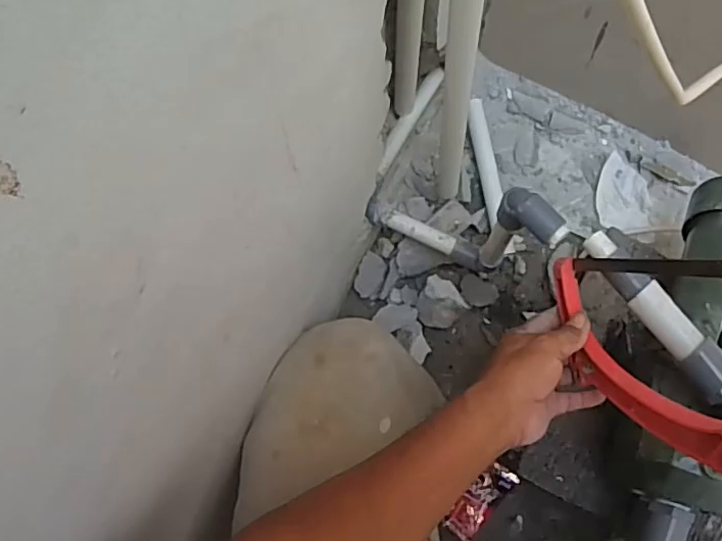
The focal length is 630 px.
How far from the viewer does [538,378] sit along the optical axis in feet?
1.529

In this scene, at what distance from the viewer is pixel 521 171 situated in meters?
0.848

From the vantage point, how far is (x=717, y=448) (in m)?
0.335

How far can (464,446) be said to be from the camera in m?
0.434

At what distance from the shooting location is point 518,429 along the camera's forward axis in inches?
18.09

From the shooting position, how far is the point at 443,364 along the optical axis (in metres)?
0.810

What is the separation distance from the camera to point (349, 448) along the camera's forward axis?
0.555m

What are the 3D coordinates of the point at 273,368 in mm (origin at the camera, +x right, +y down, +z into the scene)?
(-89, 97, 626)

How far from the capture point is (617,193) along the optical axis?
0.821 m

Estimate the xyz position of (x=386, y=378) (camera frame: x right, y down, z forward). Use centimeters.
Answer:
(2.4, 10.4, 60.1)

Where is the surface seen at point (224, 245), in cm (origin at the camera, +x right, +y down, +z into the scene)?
(-8.7, -1.6, 39.0)

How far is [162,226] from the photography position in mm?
304
